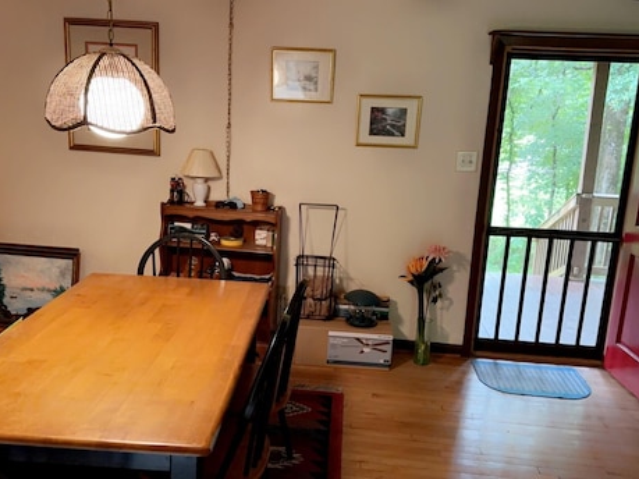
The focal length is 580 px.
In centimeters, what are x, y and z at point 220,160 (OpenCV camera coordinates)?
(-61, -49, 358)

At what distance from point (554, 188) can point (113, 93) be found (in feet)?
9.06

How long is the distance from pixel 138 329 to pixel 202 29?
6.83 ft

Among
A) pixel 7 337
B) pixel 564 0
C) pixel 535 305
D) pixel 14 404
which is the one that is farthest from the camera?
pixel 535 305

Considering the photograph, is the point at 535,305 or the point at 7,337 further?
the point at 535,305

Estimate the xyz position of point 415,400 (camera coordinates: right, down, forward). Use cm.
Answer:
(52, 86, 313)

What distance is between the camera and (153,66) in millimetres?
3436

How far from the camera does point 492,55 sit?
3305 mm

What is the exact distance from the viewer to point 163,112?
6.43 feet

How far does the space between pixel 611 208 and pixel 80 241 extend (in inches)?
132

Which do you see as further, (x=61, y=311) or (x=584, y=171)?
(x=584, y=171)

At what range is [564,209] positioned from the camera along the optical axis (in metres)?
3.64

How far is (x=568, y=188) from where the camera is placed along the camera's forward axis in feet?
11.8

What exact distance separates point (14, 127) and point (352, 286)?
2.35 metres

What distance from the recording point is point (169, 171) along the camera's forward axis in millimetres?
3603

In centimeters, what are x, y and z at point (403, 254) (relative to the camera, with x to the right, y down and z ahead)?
(52, 9, 363)

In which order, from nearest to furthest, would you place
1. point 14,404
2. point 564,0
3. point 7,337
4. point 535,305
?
1. point 14,404
2. point 7,337
3. point 564,0
4. point 535,305

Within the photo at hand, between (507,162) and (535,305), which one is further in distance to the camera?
(535,305)

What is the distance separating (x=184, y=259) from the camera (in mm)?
3704

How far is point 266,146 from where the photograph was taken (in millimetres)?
3534

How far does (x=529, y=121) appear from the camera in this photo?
350 centimetres

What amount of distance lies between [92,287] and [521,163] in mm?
2561

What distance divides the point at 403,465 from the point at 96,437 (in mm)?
1564
